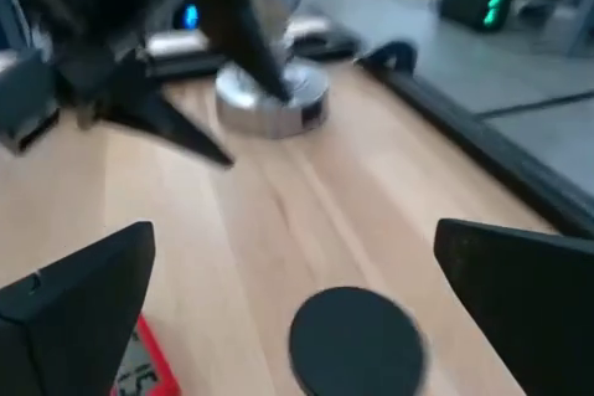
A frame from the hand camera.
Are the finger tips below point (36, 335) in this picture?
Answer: no
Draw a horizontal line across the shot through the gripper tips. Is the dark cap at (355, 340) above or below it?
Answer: below
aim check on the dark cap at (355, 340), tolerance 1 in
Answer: no
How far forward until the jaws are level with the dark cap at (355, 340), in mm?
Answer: about 12 mm
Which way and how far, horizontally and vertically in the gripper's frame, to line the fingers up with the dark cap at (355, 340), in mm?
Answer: 21 mm to the right, 46 mm down
